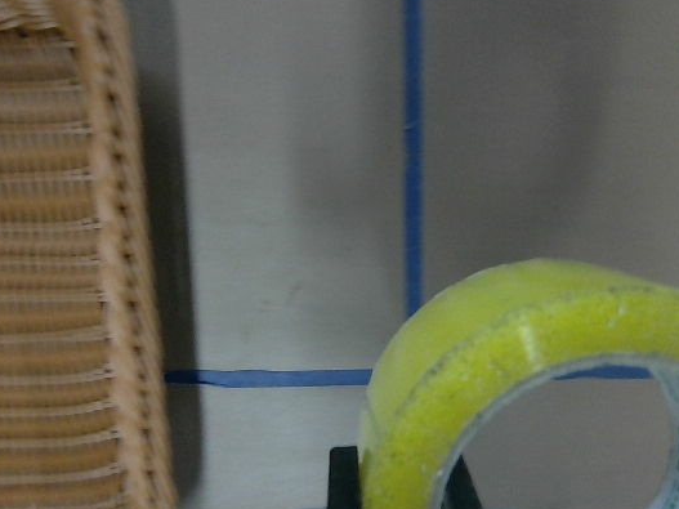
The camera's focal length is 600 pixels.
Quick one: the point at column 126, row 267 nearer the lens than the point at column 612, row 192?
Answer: Yes
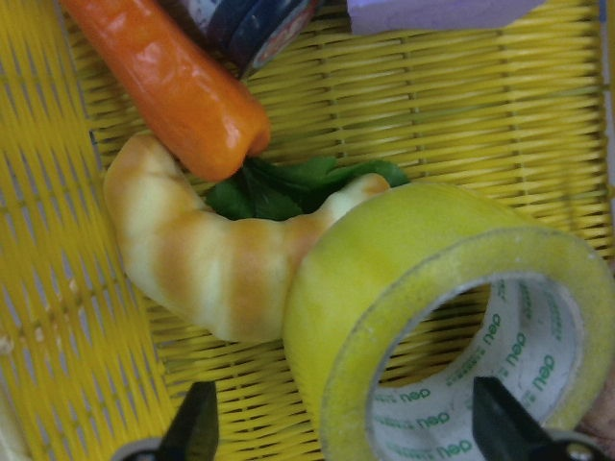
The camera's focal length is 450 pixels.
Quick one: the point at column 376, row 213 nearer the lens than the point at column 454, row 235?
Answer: No
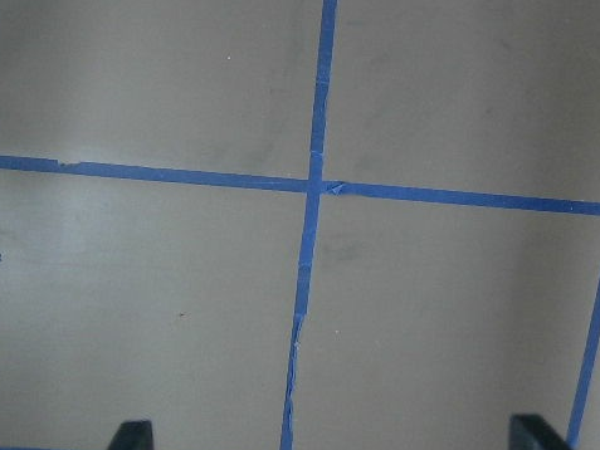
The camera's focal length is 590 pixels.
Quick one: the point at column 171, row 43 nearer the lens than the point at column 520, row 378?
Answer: Yes
